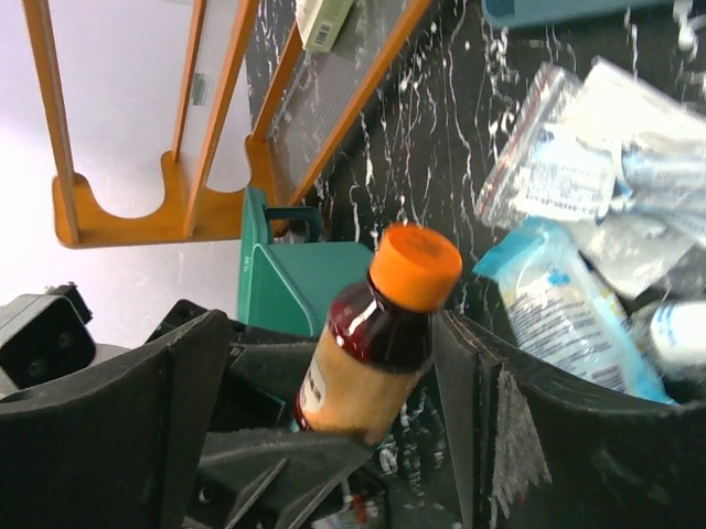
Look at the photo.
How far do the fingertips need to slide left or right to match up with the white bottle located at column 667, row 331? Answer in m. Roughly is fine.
right by 0.16 metres
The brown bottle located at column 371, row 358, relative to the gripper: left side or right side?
right
